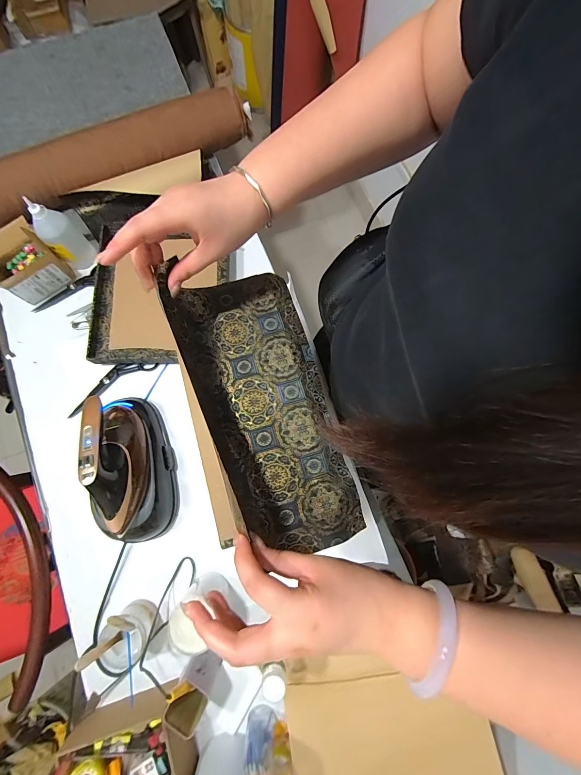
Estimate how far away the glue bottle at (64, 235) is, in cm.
75.8
